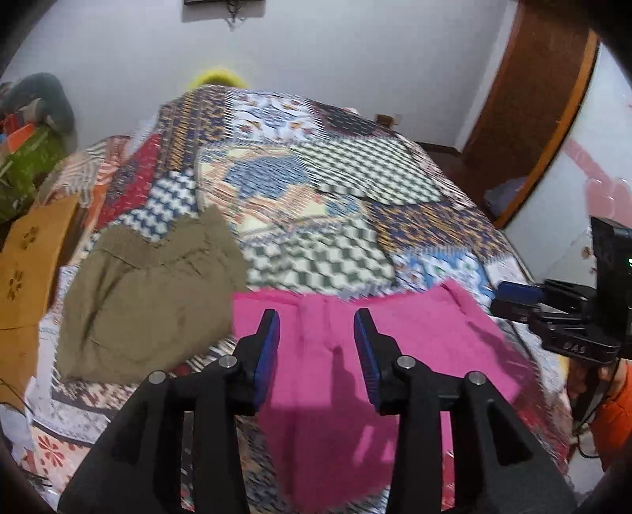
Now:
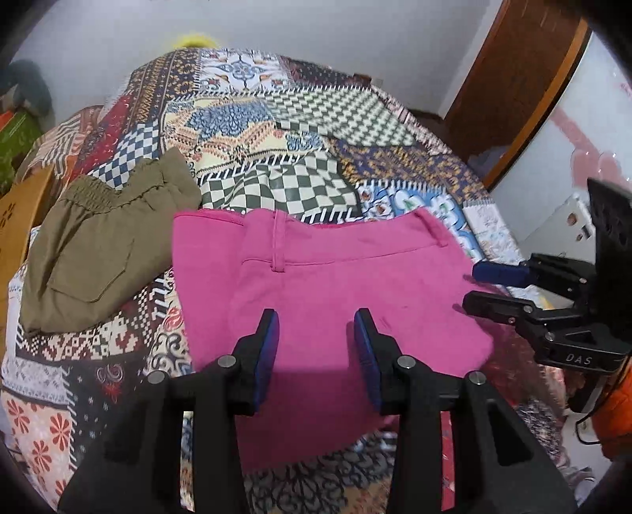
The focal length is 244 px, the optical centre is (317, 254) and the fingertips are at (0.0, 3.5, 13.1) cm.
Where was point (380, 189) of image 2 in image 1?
[414, 258]
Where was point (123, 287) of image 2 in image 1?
[175, 353]
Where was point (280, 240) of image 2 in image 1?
[336, 324]
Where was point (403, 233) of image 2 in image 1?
[434, 304]
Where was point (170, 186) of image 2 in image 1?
[215, 250]
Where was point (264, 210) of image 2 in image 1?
[317, 294]
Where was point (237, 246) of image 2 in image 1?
[295, 326]
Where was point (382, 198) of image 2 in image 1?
[416, 267]
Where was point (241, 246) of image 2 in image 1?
[299, 326]
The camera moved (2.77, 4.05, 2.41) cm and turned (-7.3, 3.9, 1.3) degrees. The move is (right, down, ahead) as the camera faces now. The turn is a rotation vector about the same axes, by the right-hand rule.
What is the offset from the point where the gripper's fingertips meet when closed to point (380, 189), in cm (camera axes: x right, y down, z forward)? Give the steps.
Same point in image 1: (414, 258)
Lens distortion: too large to triangulate
Depth ≈ 26.8 cm
Right of the camera ≈ 7.3 cm
Down from the camera ≈ -7.5 cm
Offset = (right, down, depth) - fingertips = (7.3, -7.5, 26.8) - (0.0, 3.5, 13.1) = (7.3, -11.0, 13.7) cm
Would the fingertips close on that exact spot? no
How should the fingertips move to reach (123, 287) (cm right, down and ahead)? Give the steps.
Same point in image 1: (175, 353)
Lens distortion: too large to triangulate
Depth ≈ 15.4 cm
Right of the camera ≈ -16.3 cm
Down from the camera ≈ 2.8 cm
Offset = (right, down, depth) - fingertips = (-16.3, 2.8, 15.4) - (0.0, 3.5, 13.1) = (-16.3, -0.7, 2.3) cm
Would the fingertips close on that exact spot? no
